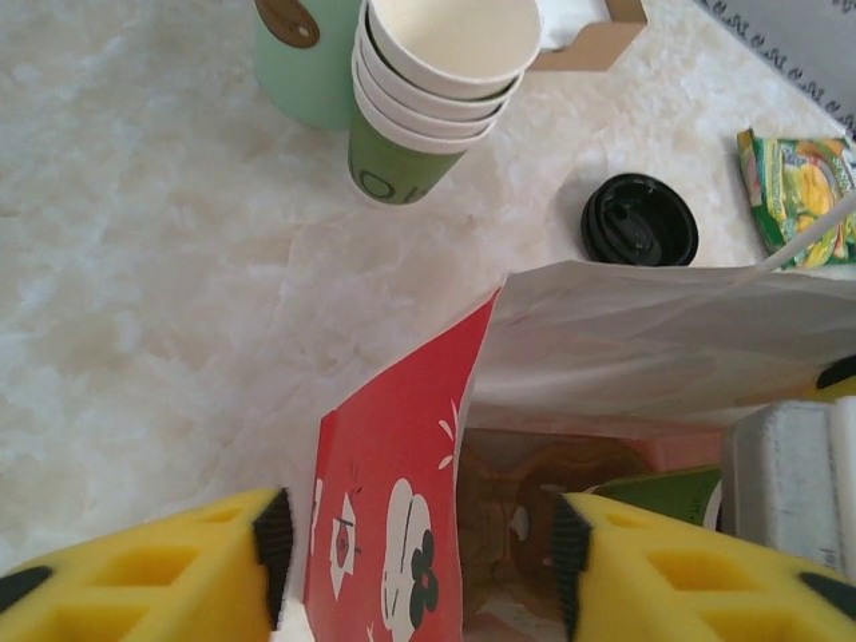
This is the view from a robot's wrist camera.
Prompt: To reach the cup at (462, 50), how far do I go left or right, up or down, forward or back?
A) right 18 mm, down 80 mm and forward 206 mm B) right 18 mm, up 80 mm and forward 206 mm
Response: B

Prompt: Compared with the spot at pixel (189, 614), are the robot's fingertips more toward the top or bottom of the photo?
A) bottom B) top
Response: B

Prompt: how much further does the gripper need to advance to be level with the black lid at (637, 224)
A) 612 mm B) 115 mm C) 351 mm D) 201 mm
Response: C

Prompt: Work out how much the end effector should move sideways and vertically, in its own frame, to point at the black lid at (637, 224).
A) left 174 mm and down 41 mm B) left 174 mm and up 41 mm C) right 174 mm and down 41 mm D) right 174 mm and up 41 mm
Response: C

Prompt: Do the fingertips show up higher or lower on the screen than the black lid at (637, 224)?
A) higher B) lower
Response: B

